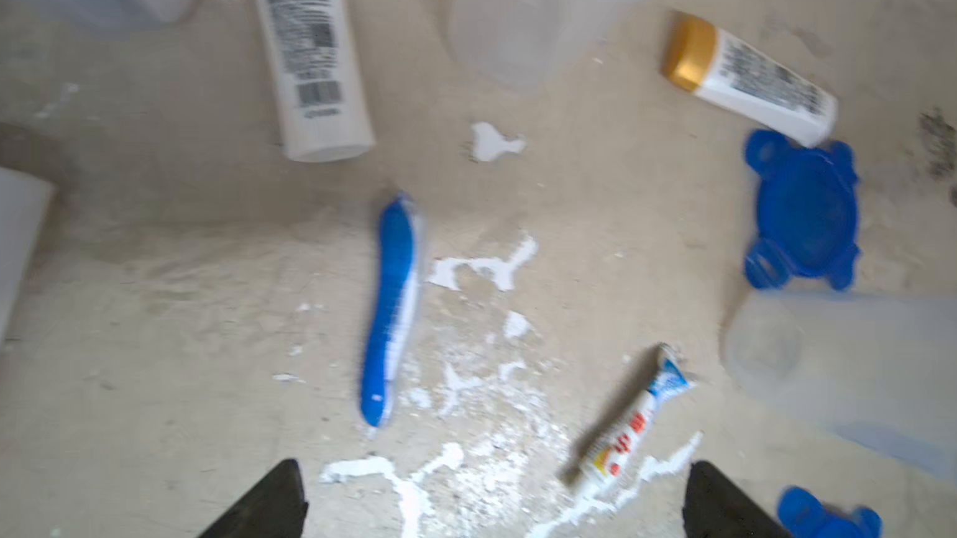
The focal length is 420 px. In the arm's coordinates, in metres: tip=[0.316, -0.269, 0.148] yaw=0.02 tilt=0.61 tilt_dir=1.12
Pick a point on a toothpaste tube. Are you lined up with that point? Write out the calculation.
Toothpaste tube: at (603, 463)
Where the gripper would land if lowered vertically: (420, 371)
Error right in the picture ~ 0.100 m
Error up in the picture ~ -0.051 m
Picture right, in the arm's axes = (cos(yaw), sin(yaw)) = (cos(0.02), sin(0.02)) = (1.000, 0.020)
Picture up, in the arm's axes = (-sin(yaw), cos(yaw)) = (-0.020, 1.000)
Move = error right * picture right + error up * picture up = 0.100 * (1.000, 0.020) + (-0.051) * (-0.020, 1.000) = (0.101, -0.049) m
Target = tip + move = (0.316, -0.269) + (0.101, -0.049) = (0.417, -0.318) m
Distance to move = sqrt(0.101**2 + (-0.049)**2) = 0.112 m
Lined up (within 0.02 m)? 0.112 >= 0.02, so no
